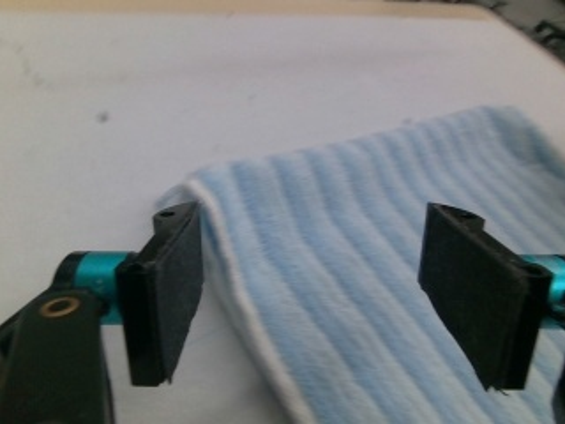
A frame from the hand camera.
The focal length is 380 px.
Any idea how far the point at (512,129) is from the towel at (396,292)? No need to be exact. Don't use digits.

One hundred sixty-eight millimetres.

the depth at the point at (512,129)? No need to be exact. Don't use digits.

Two hundred sixty-one millimetres.

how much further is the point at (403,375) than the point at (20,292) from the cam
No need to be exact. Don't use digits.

Twenty-five millimetres.

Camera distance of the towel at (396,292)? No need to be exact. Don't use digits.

One hundred sixty-seven millimetres.

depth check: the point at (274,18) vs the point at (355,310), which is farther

The point at (274,18).

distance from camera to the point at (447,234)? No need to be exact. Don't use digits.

Ninety-three millimetres.

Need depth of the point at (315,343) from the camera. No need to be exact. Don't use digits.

One hundred forty millimetres.

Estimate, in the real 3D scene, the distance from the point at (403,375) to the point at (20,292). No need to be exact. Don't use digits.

One hundred thirty-six millimetres.

